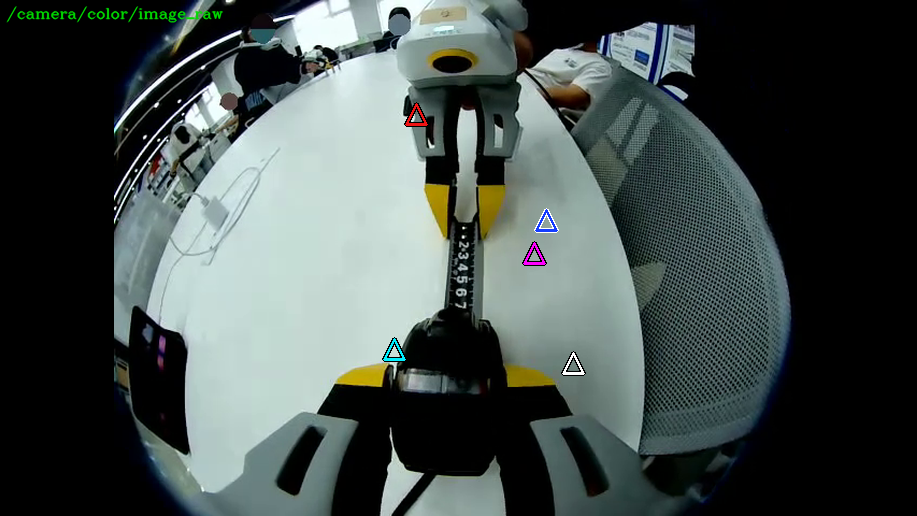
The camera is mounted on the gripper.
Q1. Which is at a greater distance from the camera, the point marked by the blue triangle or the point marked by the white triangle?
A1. Between the point marked by the blue triangle and the point marked by the white triangle, the greater distance from the camera belongs to the point marked by the blue triangle.

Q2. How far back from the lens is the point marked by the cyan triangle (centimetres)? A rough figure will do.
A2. The point marked by the cyan triangle has a depth from the camera of 16 cm.

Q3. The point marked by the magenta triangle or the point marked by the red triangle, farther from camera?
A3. Of the point marked by the magenta triangle and the point marked by the red triangle, the more distant from the viewpoint is the point marked by the magenta triangle.

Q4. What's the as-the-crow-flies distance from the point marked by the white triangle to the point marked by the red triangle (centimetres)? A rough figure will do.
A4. In the real scene, the point marked by the white triangle and the point marked by the red triangle are separated by 24 cm, point to point.

